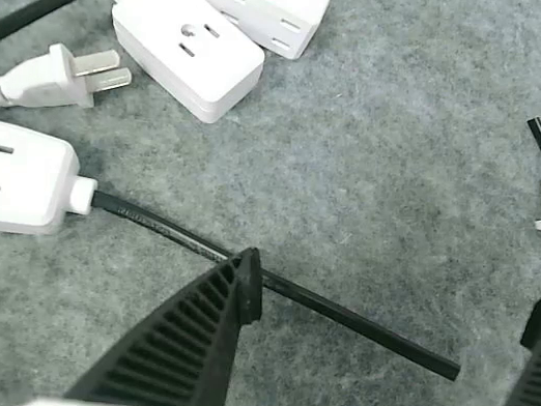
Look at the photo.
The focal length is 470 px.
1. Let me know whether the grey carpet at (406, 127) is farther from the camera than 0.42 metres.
nope
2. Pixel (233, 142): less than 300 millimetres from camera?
yep
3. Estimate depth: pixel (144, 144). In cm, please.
17.1 centimetres
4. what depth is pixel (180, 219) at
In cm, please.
16.5 centimetres
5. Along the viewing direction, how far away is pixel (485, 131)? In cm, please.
19.6 centimetres
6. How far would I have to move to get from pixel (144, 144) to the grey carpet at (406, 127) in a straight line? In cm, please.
10.4 centimetres
